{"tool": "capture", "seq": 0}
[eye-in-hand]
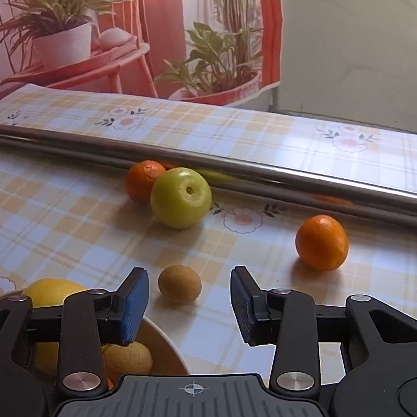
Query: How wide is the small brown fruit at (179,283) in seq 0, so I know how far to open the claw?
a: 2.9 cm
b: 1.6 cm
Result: a: 2.9 cm
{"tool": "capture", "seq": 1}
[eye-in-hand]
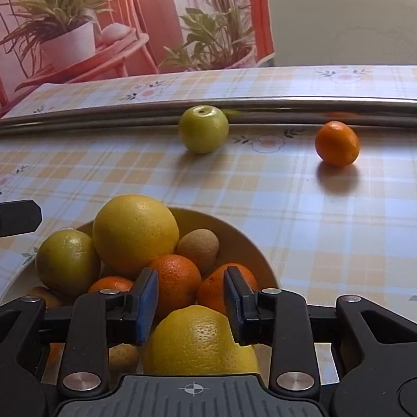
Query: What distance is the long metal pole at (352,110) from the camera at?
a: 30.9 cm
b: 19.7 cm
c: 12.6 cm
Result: a: 30.9 cm
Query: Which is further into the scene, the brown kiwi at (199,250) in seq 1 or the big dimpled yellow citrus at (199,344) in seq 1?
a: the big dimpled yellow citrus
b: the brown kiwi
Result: b: the brown kiwi
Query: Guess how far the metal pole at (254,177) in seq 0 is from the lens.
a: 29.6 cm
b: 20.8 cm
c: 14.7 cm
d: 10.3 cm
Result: a: 29.6 cm
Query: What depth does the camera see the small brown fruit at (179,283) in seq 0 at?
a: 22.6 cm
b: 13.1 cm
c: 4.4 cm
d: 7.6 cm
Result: a: 22.6 cm
